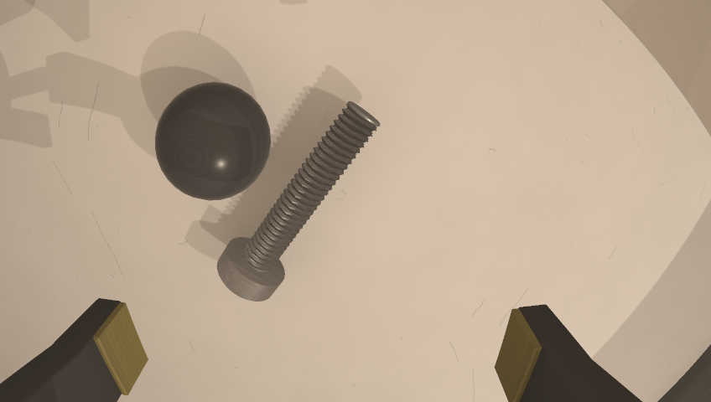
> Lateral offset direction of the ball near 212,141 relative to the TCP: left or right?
Left!
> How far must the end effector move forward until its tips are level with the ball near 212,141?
I'd say 74 millimeters.
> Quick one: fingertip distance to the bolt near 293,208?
106 millimeters, roughly.
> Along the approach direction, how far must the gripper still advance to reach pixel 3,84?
123 millimeters in the pointing direction.
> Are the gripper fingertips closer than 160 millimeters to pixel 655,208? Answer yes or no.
no
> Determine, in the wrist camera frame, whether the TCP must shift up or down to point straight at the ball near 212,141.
It's up.
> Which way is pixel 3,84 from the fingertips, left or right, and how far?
Maybe 240 millimeters to the left.
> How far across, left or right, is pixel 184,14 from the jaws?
It comes to 80 millimeters to the left.
